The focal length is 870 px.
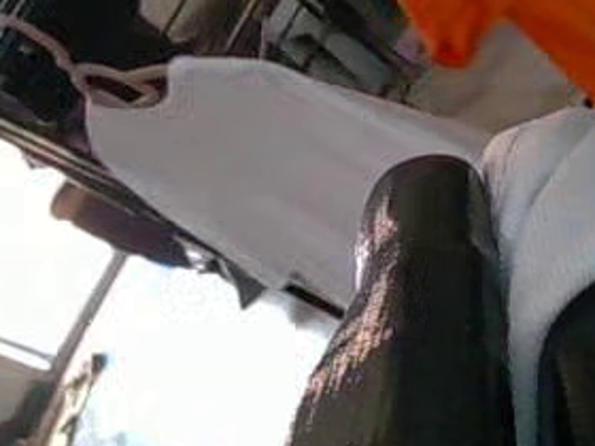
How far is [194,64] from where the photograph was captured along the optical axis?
0.73 metres

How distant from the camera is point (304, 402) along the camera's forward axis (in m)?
0.07

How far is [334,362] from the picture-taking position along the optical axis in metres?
0.07

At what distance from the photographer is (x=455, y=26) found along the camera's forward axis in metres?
0.71

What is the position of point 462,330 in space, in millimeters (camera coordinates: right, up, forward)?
(12, -8, 62)

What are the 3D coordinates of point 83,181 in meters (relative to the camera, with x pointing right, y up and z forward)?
(-0.305, 0.063, 1.319)

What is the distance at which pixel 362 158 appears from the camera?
0.71 meters

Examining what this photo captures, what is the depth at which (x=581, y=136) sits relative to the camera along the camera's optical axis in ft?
0.26

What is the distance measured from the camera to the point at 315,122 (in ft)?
2.35

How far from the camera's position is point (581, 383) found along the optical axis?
2.33 inches

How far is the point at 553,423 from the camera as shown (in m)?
0.06
